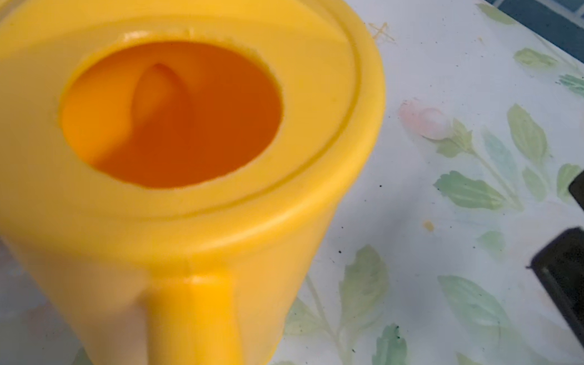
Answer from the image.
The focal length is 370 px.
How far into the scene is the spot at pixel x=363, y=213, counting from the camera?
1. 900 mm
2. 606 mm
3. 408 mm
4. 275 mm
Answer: 4. 275 mm
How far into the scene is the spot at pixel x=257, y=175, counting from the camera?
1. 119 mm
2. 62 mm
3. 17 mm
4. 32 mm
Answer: 2. 62 mm
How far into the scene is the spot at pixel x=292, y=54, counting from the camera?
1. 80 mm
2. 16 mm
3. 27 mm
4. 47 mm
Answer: 1. 80 mm
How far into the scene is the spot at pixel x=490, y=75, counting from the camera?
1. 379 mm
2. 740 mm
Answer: 1. 379 mm
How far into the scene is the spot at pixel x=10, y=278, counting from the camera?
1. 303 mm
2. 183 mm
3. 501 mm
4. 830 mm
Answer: 2. 183 mm
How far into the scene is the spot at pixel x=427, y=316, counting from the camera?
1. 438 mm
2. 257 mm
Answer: 2. 257 mm
